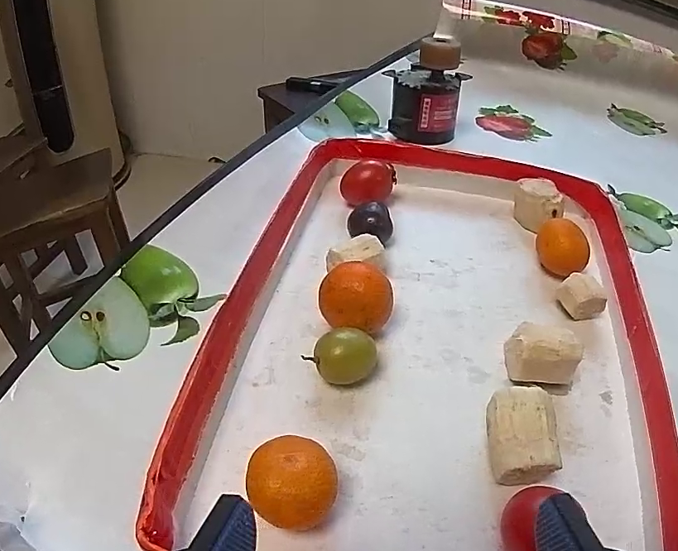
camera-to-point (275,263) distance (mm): 286
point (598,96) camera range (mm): 579
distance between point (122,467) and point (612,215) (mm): 319
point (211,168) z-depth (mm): 1983
